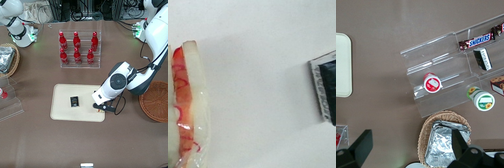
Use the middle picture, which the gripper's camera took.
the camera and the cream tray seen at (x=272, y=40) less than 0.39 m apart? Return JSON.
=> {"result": true}
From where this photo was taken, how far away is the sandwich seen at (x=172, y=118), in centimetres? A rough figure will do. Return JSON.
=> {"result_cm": 16}
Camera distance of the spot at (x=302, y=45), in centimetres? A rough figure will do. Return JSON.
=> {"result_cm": 29}
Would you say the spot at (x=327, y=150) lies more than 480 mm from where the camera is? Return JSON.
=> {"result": false}
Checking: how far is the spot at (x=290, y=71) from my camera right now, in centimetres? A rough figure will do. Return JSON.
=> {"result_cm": 29}
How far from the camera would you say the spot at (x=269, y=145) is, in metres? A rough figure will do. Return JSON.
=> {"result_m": 0.30}
